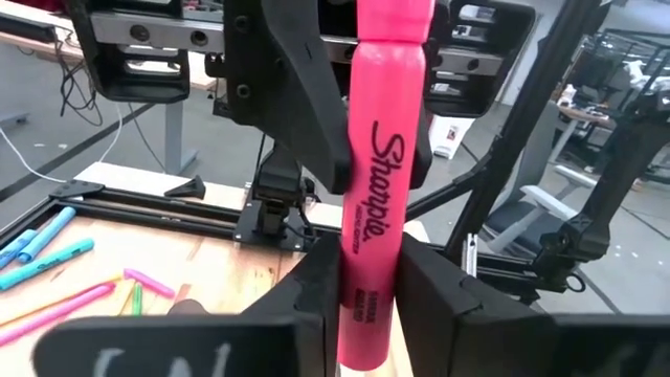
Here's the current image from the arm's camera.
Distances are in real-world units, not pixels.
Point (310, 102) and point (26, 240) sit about 0.606 m from each other.
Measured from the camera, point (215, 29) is 0.128 m away.
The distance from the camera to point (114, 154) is 2.317 m.
